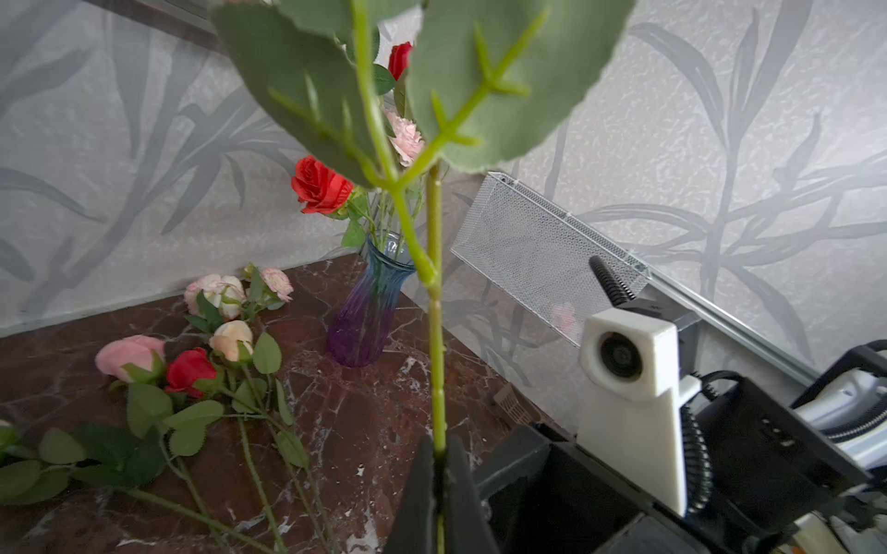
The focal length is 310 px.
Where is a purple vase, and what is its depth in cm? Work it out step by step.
Location: (361, 326)
Opposite edges: (351, 291), (394, 309)
Size in the image = sqrt((394 - 351)^2 + (309 - 291)^2) = 47 px
True size: about 7.7 cm
Depth = focal length * true size / size in the image = 310 * 7.7 / 47 = 50.8 cm
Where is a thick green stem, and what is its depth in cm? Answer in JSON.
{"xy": [140, 495], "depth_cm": 30.8}
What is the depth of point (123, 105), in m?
0.360
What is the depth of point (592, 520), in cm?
14.4
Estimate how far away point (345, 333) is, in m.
0.538
